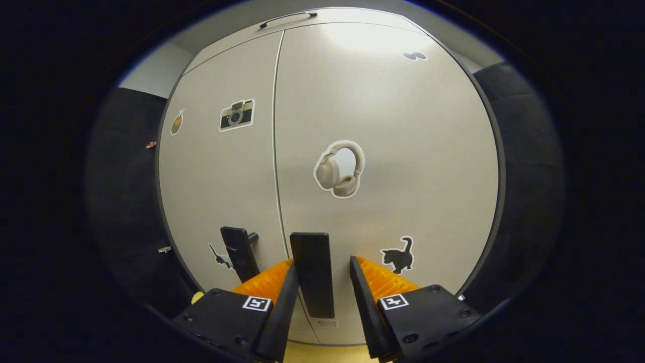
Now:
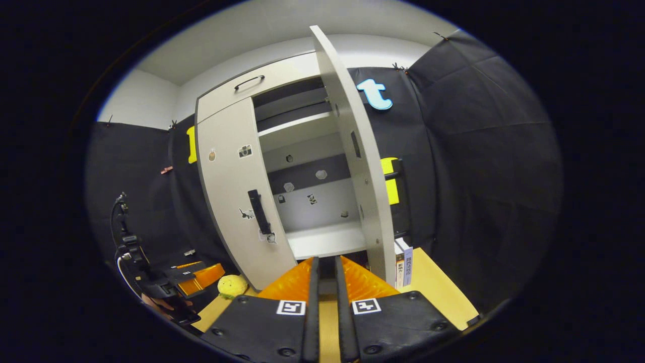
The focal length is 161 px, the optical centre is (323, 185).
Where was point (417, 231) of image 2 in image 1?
hidden
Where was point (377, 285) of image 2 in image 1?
on the gripper
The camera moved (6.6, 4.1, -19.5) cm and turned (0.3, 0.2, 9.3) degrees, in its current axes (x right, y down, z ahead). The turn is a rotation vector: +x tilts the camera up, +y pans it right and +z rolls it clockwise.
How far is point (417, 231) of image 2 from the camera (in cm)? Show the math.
In image 1: hidden, so can't triangulate
Depth ≈ 78.5 cm
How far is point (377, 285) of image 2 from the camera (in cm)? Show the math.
In image 1: it moves with the camera, so can't triangulate
Depth ≈ 7.9 cm
